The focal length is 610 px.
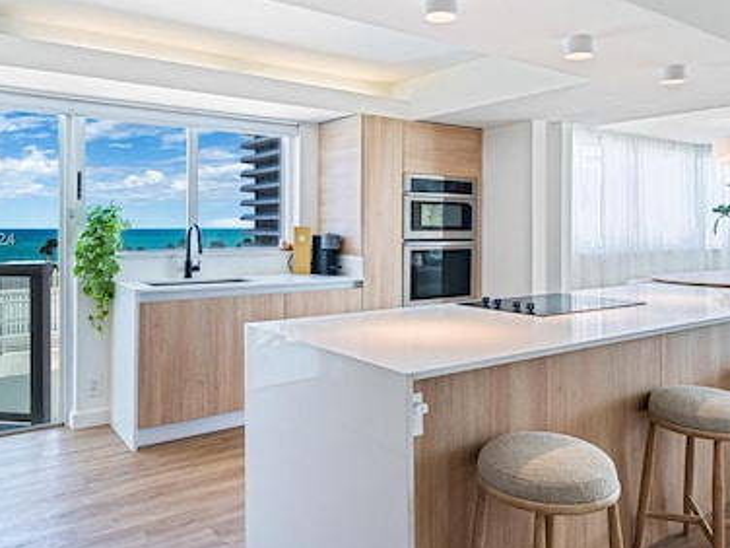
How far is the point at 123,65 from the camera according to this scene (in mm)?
3499

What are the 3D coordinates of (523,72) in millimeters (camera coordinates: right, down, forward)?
(1010, -1285, 3768)

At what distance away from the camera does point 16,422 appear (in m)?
4.07

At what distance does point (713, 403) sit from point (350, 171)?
3.01 m

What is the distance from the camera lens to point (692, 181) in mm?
7344

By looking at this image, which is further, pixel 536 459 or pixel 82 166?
pixel 82 166

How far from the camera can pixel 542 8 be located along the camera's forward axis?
2.31 m

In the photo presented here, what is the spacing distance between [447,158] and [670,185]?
368 centimetres

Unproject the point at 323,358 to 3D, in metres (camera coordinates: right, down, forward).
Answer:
(-0.13, 0.27, 2.00)

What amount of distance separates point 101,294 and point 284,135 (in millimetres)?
1804

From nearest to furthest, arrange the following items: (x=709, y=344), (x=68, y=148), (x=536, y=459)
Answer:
(x=536, y=459), (x=709, y=344), (x=68, y=148)

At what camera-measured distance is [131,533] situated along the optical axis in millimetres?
2707

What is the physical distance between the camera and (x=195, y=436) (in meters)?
3.98

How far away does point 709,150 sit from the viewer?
740cm

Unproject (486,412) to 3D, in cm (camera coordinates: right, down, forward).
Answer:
(39, 44, 198)

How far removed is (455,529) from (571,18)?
1975mm

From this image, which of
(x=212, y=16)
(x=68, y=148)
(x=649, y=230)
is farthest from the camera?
(x=649, y=230)

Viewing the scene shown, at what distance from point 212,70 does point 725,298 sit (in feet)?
10.9

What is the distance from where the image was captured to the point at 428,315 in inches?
106

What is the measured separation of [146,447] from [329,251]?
1855 millimetres

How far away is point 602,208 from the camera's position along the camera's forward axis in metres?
6.27

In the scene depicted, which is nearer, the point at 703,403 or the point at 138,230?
the point at 703,403

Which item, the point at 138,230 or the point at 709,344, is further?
the point at 138,230
